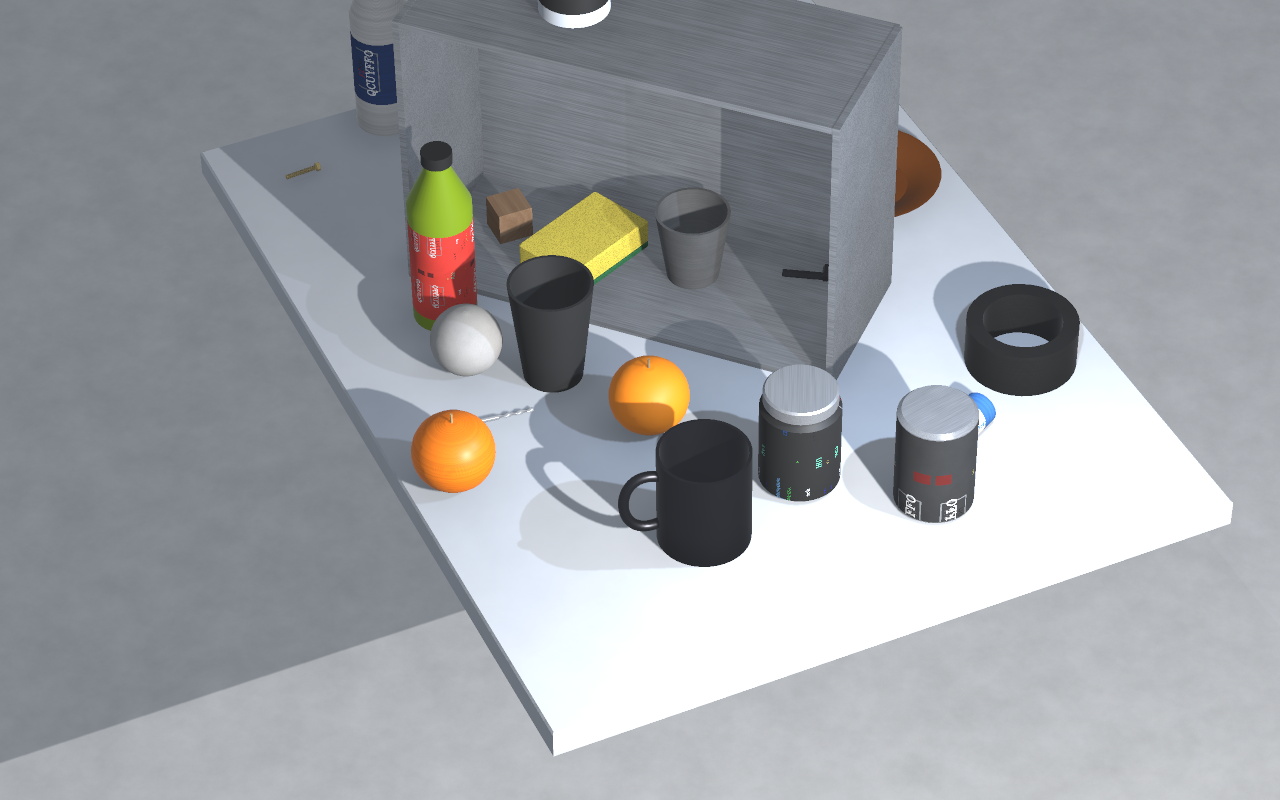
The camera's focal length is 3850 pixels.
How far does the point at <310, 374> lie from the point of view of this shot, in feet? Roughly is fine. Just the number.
16
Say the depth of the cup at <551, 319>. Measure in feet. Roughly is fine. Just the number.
12
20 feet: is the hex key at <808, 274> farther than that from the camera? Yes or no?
no
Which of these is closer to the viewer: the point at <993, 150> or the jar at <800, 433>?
jar at <800, 433>
